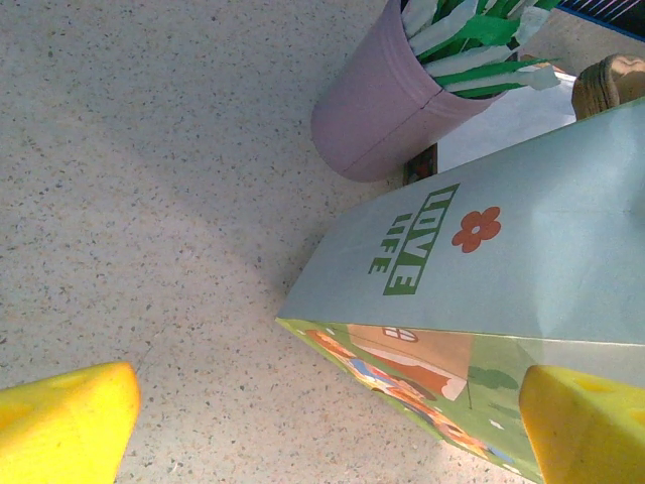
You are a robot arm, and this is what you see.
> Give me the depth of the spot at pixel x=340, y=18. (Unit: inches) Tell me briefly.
About 16.8 inches from the camera.
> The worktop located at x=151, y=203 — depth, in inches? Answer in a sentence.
It's roughly 12.4 inches from the lens.
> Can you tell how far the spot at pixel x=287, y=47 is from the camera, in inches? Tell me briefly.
Somewhere near 15.5 inches.
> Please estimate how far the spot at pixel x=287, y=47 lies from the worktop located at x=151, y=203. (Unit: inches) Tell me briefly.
Roughly 8.3 inches in a straight line.
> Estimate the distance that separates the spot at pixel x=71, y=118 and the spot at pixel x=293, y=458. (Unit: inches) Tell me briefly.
About 12.8 inches, straight-line.
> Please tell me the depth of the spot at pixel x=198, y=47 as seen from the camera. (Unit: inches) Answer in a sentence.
I'd estimate 14.1 inches.
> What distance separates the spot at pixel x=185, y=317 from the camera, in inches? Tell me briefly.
Roughly 12.1 inches from the viewpoint.
